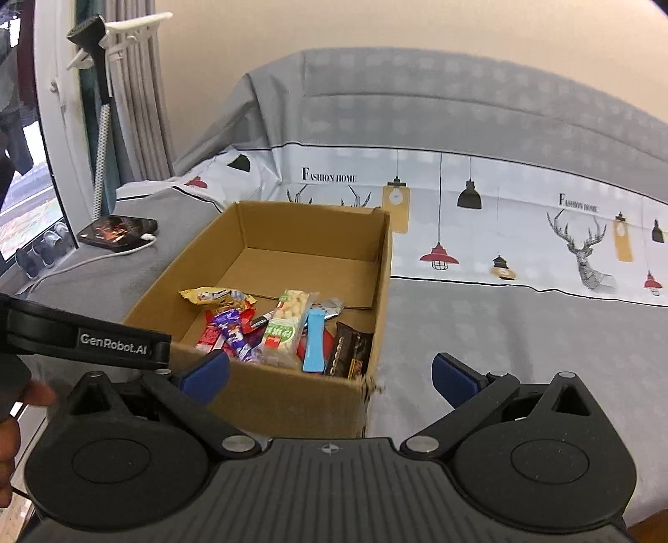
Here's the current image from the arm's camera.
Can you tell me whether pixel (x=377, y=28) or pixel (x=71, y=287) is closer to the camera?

Pixel (x=71, y=287)

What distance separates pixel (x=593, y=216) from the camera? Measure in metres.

0.554 m

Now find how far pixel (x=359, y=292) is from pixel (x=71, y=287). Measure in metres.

0.428 m

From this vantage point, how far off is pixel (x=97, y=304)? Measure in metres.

0.298 m

